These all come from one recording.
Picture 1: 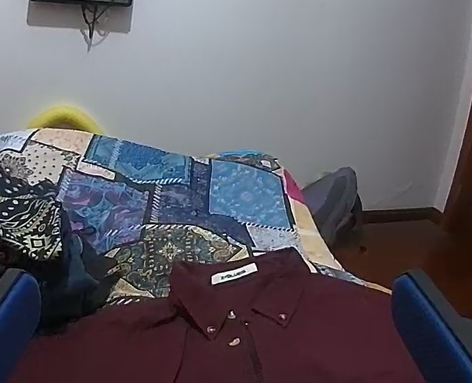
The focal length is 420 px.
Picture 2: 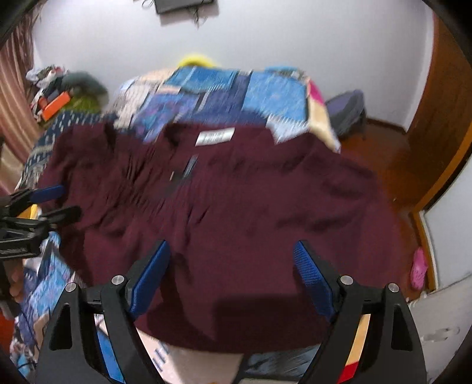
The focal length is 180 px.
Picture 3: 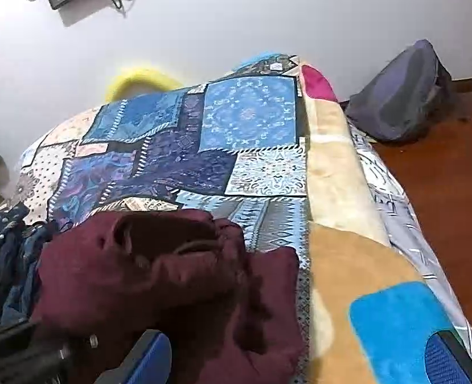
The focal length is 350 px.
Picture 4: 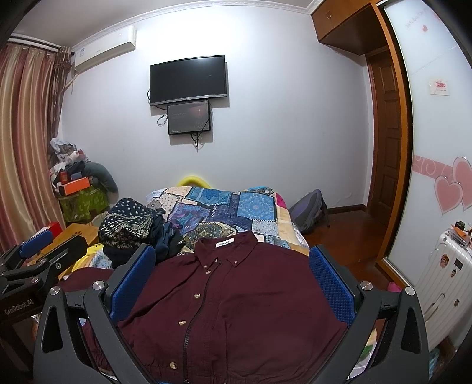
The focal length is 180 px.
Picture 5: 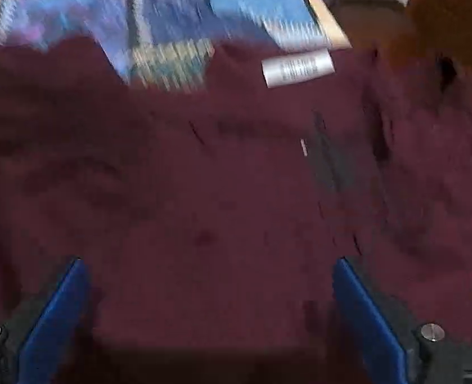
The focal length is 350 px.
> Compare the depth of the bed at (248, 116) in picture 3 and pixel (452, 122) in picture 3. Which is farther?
pixel (452, 122) in picture 3
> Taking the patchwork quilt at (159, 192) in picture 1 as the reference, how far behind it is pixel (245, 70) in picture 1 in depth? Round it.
about 0.8m
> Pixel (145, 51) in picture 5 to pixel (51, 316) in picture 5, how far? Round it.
about 0.3m
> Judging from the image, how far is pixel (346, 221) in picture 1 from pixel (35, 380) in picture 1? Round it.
about 1.7m
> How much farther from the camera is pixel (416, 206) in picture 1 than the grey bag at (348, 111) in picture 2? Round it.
1.4m
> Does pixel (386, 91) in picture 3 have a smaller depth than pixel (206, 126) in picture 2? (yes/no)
no
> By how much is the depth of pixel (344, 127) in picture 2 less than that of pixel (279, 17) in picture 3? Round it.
0.3m
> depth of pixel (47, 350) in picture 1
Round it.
about 0.4m
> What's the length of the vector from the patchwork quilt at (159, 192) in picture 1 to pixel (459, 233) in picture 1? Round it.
about 2.0m
